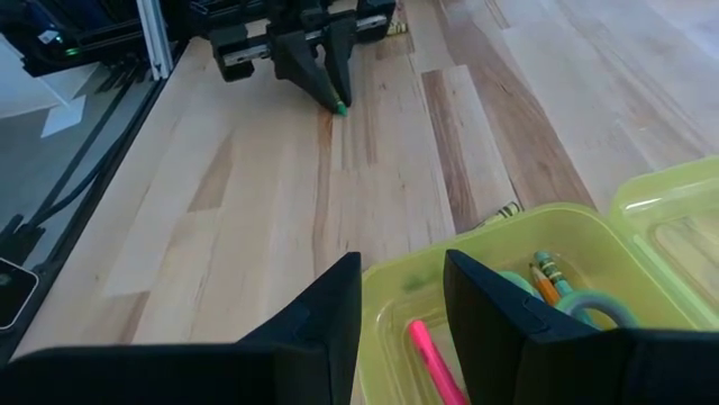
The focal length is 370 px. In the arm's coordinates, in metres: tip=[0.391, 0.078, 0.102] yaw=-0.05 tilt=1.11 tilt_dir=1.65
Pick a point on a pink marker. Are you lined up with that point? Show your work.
Pink marker: at (433, 359)
Where the gripper would land if it went straight down: (437, 368)
Error right in the picture ≈ -0.001 m
Error up in the picture ≈ 0.004 m
Picture right, in the arm's axes = (cos(yaw), sin(yaw)) = (cos(-0.05), sin(-0.05)) = (0.999, -0.050)
Picture up, in the arm's axes = (-sin(yaw), cos(yaw)) = (0.050, 0.999)
Move = error right × picture right + error up × picture up = -0.001 × (0.999, -0.050) + 0.004 × (0.050, 0.999) = (-0.001, 0.004) m
New position = tip + move = (0.391, 0.078) + (-0.001, 0.004) = (0.390, 0.082) m
Distance to move = √((-0.001)² + 0.004²) = 0.004 m
Lined up (within 0.02 m)? 0.004 < 0.02, so yes
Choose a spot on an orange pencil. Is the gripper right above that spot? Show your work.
Orange pencil: at (549, 293)
Where the gripper would land if it went straight down: (437, 368)
Error right in the picture ≈ 0.063 m
Error up in the picture ≈ 0.033 m
Picture right, in the arm's axes = (cos(yaw), sin(yaw)) = (cos(-0.05), sin(-0.05)) = (0.999, -0.050)
Picture up, in the arm's axes = (-sin(yaw), cos(yaw)) = (0.050, 0.999)
Move = error right × picture right + error up × picture up = 0.063 × (0.999, -0.050) + 0.033 × (0.050, 0.999) = (0.065, 0.030) m
New position = tip + move = (0.391, 0.078) + (0.065, 0.030) = (0.456, 0.108) m
Distance to move = √(0.065² + 0.030²) = 0.072 m
Lined up (within 0.02 m)? 0.072 ≥ 0.02, so no
